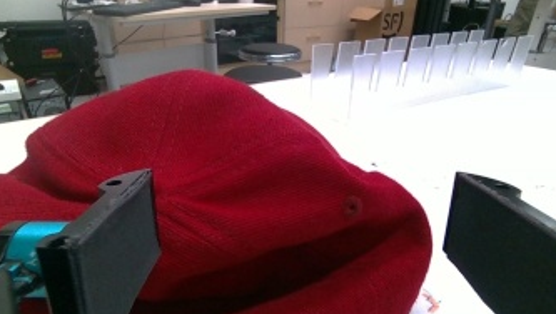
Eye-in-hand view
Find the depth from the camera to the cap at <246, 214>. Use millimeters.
Roughly 117 millimeters from the viewpoint.
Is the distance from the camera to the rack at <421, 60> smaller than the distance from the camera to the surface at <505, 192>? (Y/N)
N
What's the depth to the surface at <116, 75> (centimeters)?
Somewhere near 174.5 centimeters.
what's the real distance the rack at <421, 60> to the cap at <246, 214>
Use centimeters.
Close to 33.6 centimeters.
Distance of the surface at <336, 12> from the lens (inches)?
Somewhere near 112.7 inches.
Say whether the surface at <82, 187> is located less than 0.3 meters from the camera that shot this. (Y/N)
Y
